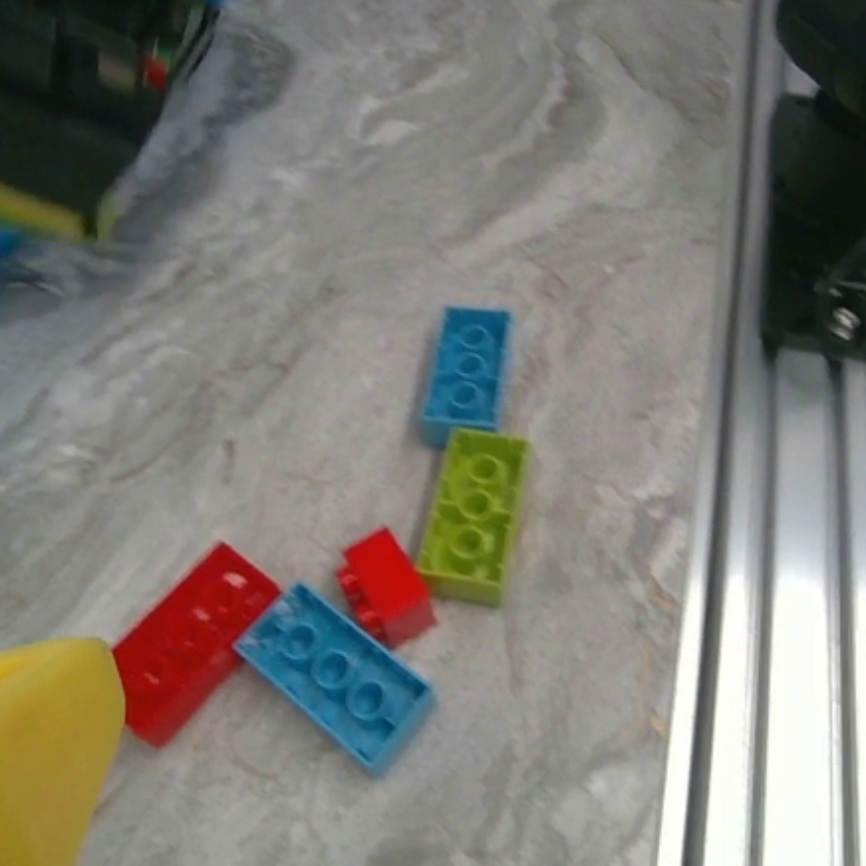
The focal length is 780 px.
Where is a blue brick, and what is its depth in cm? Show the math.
Location: (304, 646)
Opposite edges: (268, 610), (410, 737)
Span in the image = √((410 − 268)² + (737 − 610)²) = 191 px
Actual span ≈ 6.6 cm
Distance from the camera = focal length × actual span ÷ span in the image = 780 × 6.6 ÷ 191 = 27.0 cm
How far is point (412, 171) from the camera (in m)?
0.451
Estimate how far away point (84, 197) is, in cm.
23.3
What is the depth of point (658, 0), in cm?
56.5
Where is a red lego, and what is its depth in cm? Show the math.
Location: (175, 656)
Opposite edges: (153, 609), (226, 677)
Span in the image = √((226 − 153)² + (677 − 609)²) = 100 px
Actual span ≈ 3.5 cm
Distance from the camera = focal length × actual span ÷ span in the image = 780 × 3.5 ÷ 100 = 27.3 cm
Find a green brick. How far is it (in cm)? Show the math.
Location: (471, 529)
Opposite edges: (456, 596), (493, 434)
Span in the image = √((493 − 456)² + (596 − 434)²) = 166 px
Actual span ≈ 6.6 cm
Distance from the camera = focal length × actual span ÷ span in the image = 780 × 6.6 ÷ 166 = 31.0 cm
